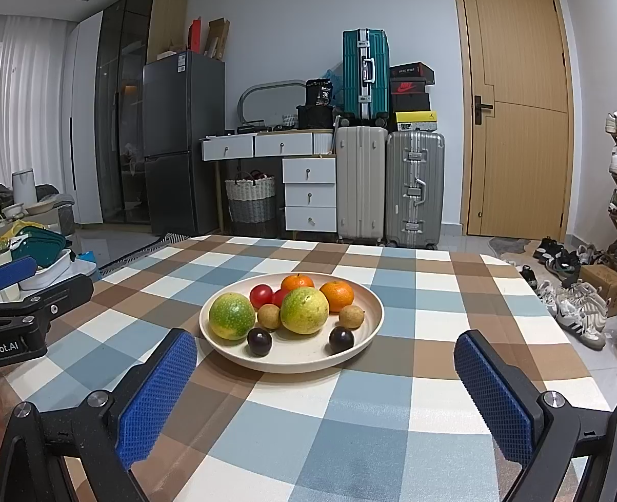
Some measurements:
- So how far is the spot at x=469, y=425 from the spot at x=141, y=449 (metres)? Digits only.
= 0.22
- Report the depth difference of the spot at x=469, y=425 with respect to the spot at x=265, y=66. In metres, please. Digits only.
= -2.06
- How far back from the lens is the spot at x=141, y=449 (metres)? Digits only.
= 0.06
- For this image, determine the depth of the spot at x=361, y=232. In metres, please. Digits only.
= 1.97
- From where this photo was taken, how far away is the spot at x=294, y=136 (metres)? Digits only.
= 1.91
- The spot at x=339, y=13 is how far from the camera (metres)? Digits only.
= 1.94
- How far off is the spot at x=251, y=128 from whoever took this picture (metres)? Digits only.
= 2.04
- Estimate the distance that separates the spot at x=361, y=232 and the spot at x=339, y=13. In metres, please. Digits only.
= 1.74
